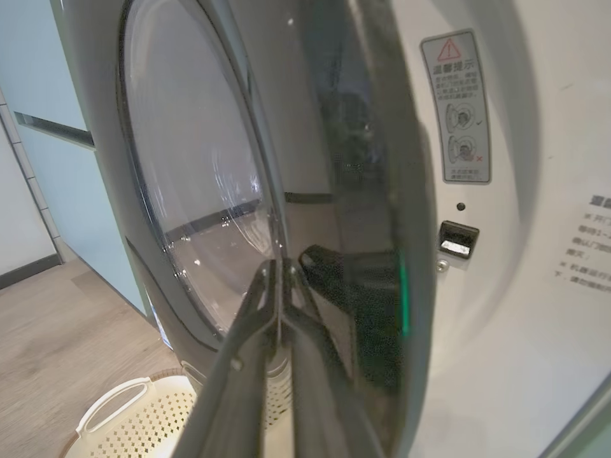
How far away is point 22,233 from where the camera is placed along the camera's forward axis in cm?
86.5

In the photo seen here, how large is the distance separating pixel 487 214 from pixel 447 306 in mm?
71

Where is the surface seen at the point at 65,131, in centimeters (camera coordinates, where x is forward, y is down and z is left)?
(50.8, -17.1, 42.3)

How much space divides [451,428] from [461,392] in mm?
37

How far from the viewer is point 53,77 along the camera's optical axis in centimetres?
43.7

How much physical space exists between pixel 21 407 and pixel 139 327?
0.869 feet

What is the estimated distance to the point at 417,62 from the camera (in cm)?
16.9

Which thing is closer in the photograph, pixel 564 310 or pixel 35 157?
pixel 564 310

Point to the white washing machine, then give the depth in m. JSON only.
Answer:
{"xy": [543, 266], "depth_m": 0.166}

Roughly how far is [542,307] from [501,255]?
3.3cm

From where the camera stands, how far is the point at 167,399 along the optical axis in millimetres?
459

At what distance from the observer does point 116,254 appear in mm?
603

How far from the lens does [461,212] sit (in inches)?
7.34

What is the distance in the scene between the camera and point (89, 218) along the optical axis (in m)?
0.619

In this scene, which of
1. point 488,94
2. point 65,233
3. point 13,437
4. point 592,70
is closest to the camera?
point 592,70

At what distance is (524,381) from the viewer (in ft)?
0.616

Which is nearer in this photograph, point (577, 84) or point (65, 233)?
point (577, 84)

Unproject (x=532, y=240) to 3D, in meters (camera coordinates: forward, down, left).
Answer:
(0.168, 0.006, -0.117)
